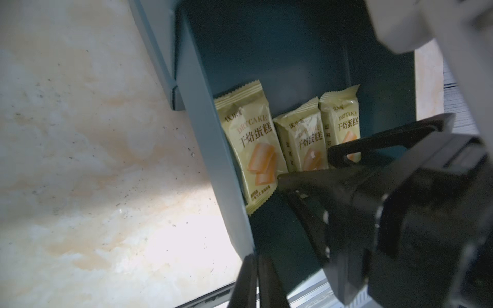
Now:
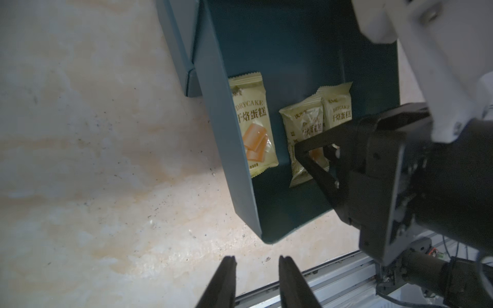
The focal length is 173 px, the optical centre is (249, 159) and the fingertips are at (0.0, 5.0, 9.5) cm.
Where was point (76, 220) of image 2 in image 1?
[23, 212]
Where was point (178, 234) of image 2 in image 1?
[154, 223]
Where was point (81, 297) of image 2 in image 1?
[40, 299]
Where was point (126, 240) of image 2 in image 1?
[92, 232]
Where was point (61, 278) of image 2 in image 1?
[12, 279]
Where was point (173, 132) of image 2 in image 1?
[140, 105]
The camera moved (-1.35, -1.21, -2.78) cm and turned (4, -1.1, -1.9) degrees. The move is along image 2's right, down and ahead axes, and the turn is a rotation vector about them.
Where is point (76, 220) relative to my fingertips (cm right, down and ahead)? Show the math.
In image 1: (23, 212)
Lens distortion: small
Corrected for the turn = (23, 212) rotated by (-4, 1.1, 1.9) degrees = (25, 216)
Parallax in x = 25 - 76 = -51 px
Pixels from centre = 25 - 249 = -224 px
Depth = (focal length × move right - pixels from centre × move ahead) / parallax = (173 × (-1.35) - (-224) × (-2.78)) / (-51) = (-233.55 - 622.72) / (-51) = -856.27 / (-51) = 16.8 cm
Right of the camera ≈ -17.0 cm
Down from the camera ≈ 5.6 cm
From the fingertips = (right, down, depth) - fingertips = (-17.0, 5.6, 16.8) - (0.0, 5.0, 9.5) = (-17.0, 0.6, 7.3) cm
Would the fingertips close on that exact spot? no
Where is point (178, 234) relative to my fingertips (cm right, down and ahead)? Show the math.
In image 1: (154, 223)
Lens distortion: small
Corrected for the turn = (154, 223) rotated by (-4, 1.1, 1.9) degrees = (153, 233)
Parallax in x = 153 - 178 = -25 px
Pixels from centre = 153 - 249 = -96 px
Depth = (focal length × move right - pixels from centre × move ahead) / parallax = (173 × (-1.35) - (-96) × (-2.78)) / (-25) = (-233.55 - 266.88) / (-25) = -500.43 / (-25) = 20.0 cm
Right of the camera ≈ -8.3 cm
Down from the camera ≈ 8.2 cm
From the fingertips = (right, down, depth) - fingertips = (-8.3, 8.2, 20.0) - (0.0, 5.0, 9.5) = (-8.3, 3.2, 10.5) cm
Would the fingertips close on that exact spot? no
